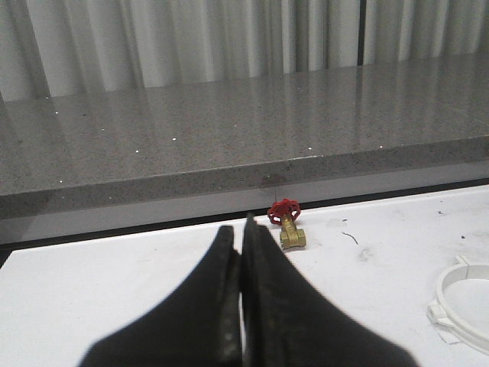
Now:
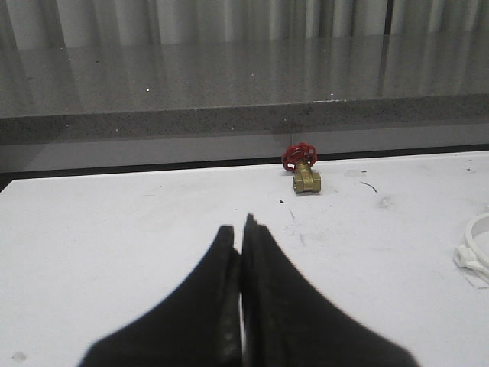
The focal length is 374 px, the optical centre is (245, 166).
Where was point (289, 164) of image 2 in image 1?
[274, 218]
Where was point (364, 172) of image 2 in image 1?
[345, 221]
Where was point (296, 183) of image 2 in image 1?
[282, 240]
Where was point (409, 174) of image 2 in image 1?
[386, 221]
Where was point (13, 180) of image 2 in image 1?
[13, 252]
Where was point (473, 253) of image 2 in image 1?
[443, 310]
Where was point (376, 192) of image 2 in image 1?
[356, 243]
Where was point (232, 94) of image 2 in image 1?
[217, 152]
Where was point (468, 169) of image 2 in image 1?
[439, 211]
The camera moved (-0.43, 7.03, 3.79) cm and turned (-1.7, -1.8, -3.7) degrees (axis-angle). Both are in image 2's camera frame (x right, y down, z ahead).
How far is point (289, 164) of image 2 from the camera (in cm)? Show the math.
Match in image 1: (274, 218)
Lens distortion: small
Without the rotation = (274, 218) rotated by (1.7, 1.8, 3.7) degrees = (283, 209)
Parallax in y = 209 − 164 = 45 px
Pixels from centre = 209 − 166 = 43 px
Depth = (focal length × move down − pixels from centre × move ahead) / parallax = (374 × 7.03 − 43 × 3.79) / 45 = (2629.22 − 162.97) / 45 = 2466.25 / 45 = 54.8 cm
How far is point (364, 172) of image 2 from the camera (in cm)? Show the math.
Match in image 1: (345, 221)
Lens distortion: small
Without the rotation = (345, 221) rotated by (1.7, 1.8, 3.7) degrees = (354, 217)
Parallax in y = 217 − 172 = 45 px
Pixels from centre = 217 − 166 = 51 px
Depth = (focal length × move down − pixels from centre × move ahead) / parallax = (374 × 7.03 − 51 × 3.79) / 45 = (2629.22 − 193.29) / 45 = 2435.93 / 45 = 54.1 cm
